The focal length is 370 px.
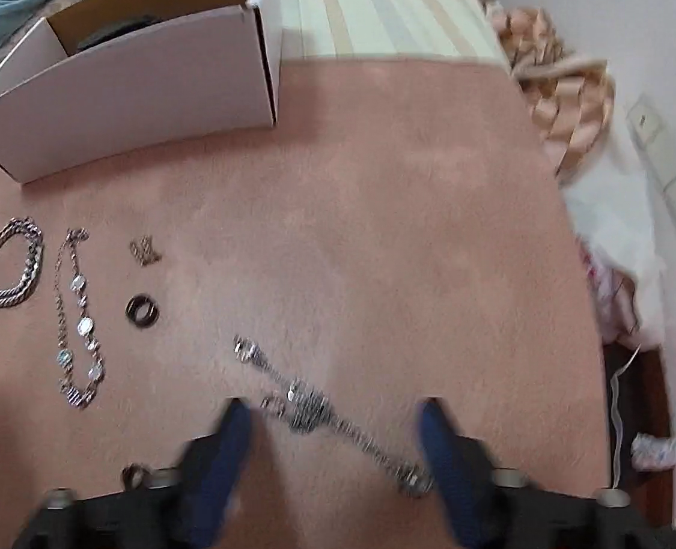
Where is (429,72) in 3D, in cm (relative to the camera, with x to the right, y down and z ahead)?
(5.6, -12.7, 20.2)

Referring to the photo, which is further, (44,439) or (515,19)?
(515,19)

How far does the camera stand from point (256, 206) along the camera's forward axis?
15.7cm

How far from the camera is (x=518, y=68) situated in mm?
572

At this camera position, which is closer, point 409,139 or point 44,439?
point 44,439

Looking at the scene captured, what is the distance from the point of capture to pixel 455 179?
0.539 feet

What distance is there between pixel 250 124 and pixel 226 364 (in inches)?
4.77

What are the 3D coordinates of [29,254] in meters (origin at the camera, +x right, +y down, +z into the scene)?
(-0.167, -0.016, 0.149)

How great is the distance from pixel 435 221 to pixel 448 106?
0.082m

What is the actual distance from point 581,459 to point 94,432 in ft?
0.648

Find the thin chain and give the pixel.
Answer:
(325,414)

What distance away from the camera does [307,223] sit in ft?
0.503

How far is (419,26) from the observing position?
231 mm

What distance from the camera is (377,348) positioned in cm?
13.1

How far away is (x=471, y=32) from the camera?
23.3cm

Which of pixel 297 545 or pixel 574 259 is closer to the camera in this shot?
pixel 297 545

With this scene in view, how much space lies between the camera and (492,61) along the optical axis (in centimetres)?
21.4

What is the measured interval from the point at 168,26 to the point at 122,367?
0.141 metres
